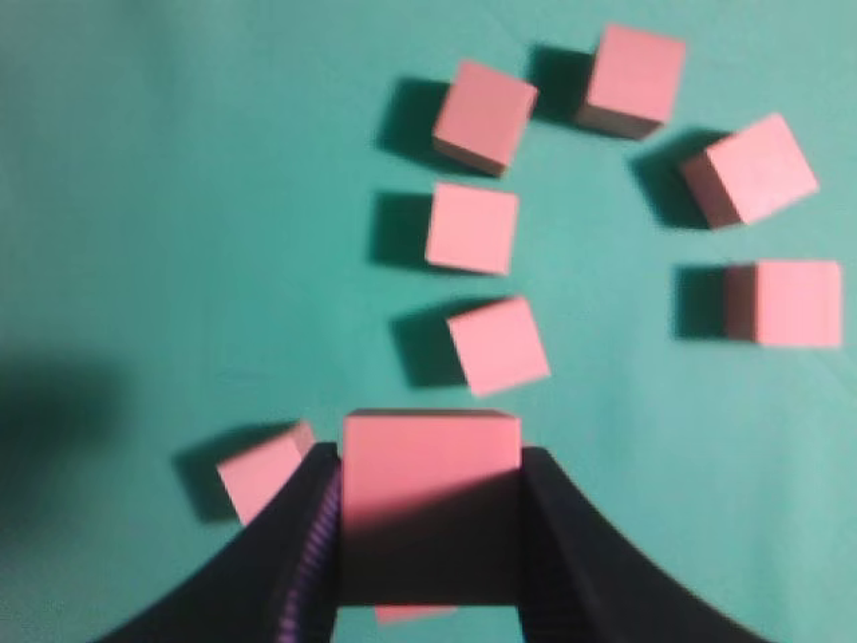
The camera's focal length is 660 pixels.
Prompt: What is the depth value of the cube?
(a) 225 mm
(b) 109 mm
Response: b

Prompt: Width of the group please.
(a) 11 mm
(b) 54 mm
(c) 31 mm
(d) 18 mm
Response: c

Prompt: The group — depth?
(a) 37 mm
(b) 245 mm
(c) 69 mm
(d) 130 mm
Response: b

